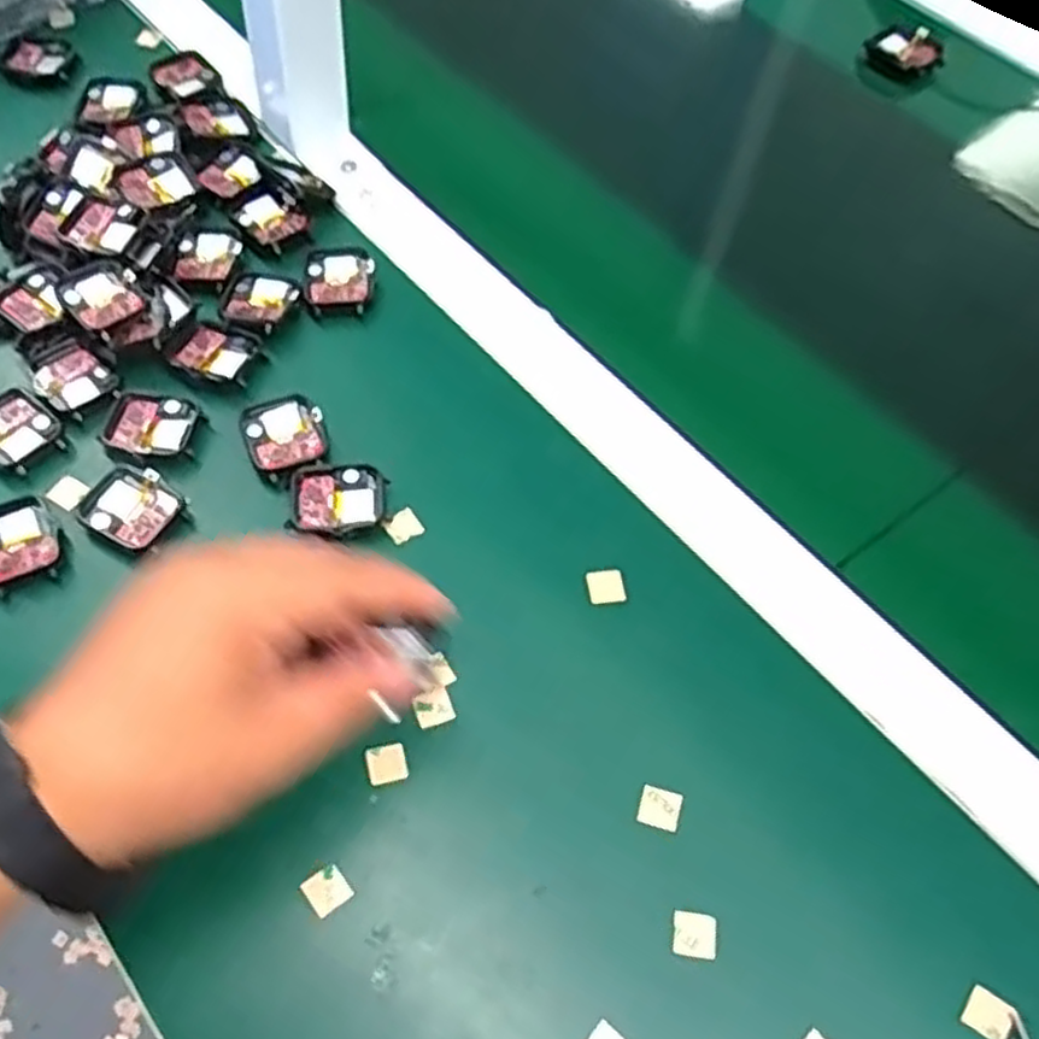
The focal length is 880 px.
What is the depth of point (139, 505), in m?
0.403
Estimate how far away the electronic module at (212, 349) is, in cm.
44.7
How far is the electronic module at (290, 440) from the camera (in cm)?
42.6
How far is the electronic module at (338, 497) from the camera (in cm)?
41.1
